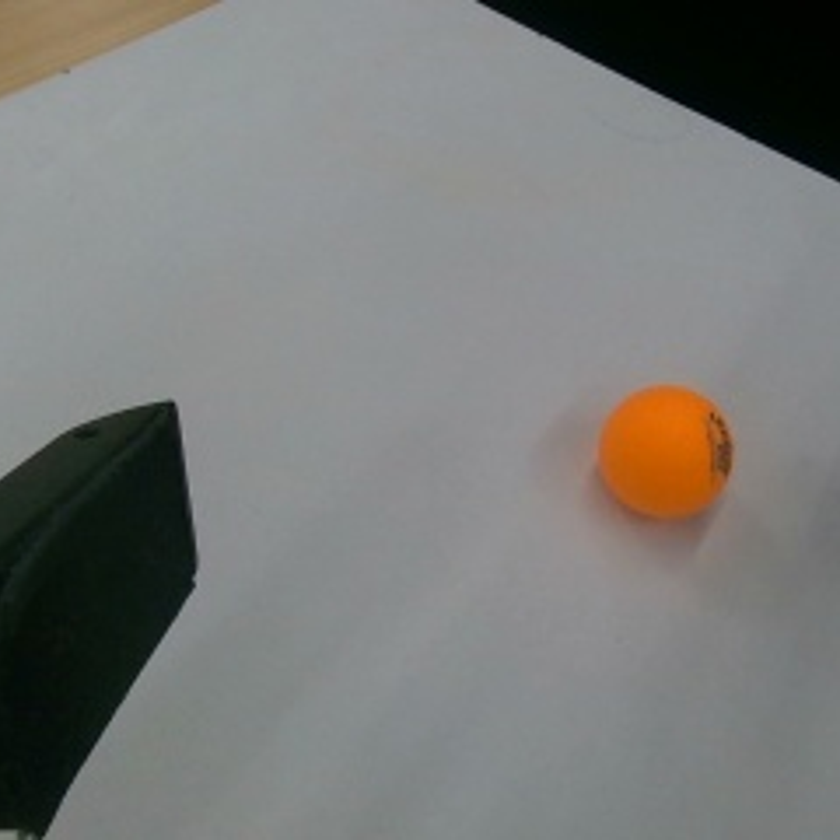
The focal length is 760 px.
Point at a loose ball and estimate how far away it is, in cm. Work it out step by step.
Location: (670, 453)
Opposite edges: (600, 453), (733, 453)
Size in the image = 733 − 600 = 133 px
True size ≈ 3.8 cm
Depth = focal length × true size ÷ size in the image = 760 × 3.8 ÷ 133 = 21.7 cm
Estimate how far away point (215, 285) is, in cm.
26.5
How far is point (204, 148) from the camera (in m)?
0.304
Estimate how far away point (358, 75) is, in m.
0.352
